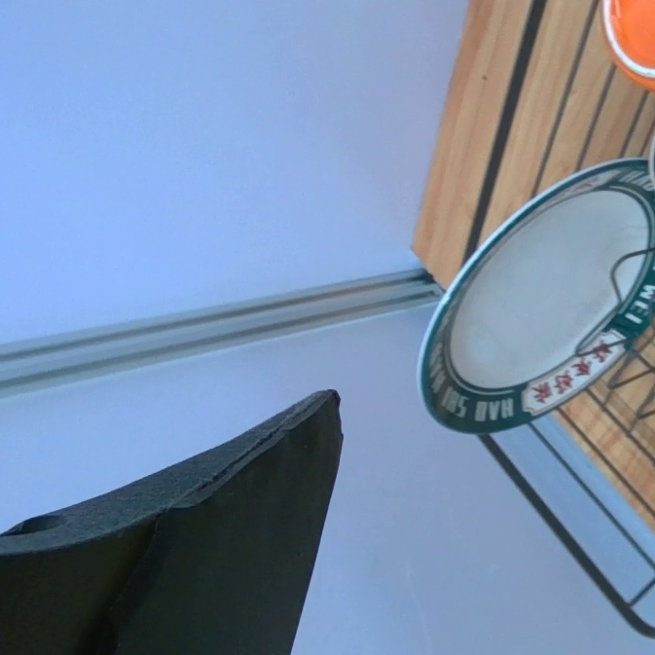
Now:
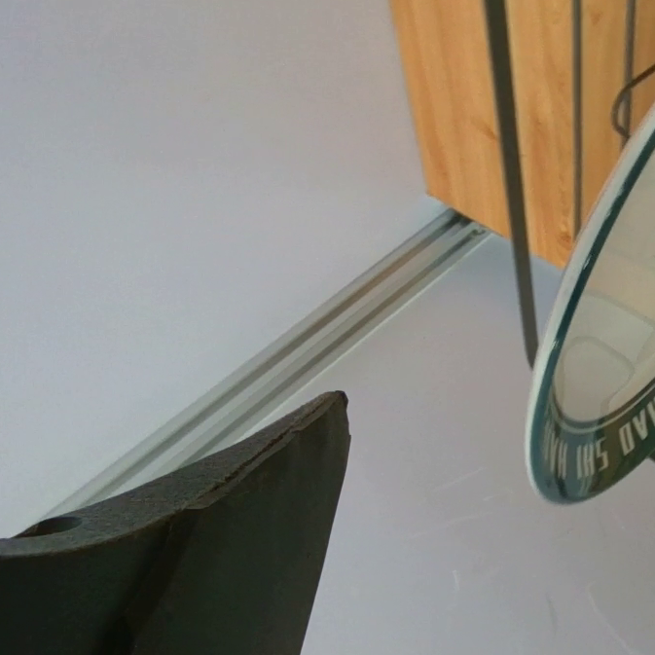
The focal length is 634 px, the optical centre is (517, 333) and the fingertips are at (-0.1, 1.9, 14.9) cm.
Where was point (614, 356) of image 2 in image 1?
[492, 346]
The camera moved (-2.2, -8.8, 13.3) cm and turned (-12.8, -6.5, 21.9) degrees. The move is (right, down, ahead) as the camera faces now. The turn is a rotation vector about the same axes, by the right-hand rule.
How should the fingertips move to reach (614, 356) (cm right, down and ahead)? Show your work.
Match in image 1: (492, 346)
Lens distortion: small
Corrected for the turn = (492, 346) rotated by (12.8, 6.5, -21.9) degrees = (542, 201)
Disparity in y = 201 - 356 = -155 px
Pixels from centre = 201 - 333 = -132 px
Depth = (focal length · move down - pixels from centre · move ahead) / disparity = (634 · (-8.8) - (-132) · 13.3) / (-155) = (-5579.2 - (-1755.6)) / (-155) = -3823.6 / (-155) = 24.7 cm
Right of the camera = (x - centre x) · depth / focal length = (614 - 517) · 24.7 / 634 = 3.8 cm
Down from the camera = (y - centre y) · depth / focal length = (356 - 333) · 24.7 / 634 = 0.9 cm
Offset = (right, down, depth) - fingertips = (3.8, 0.9, 24.7) - (-0.1, 1.9, 14.9) = (3.9, -1.0, 9.8) cm
Would the fingertips close on that exact spot? no
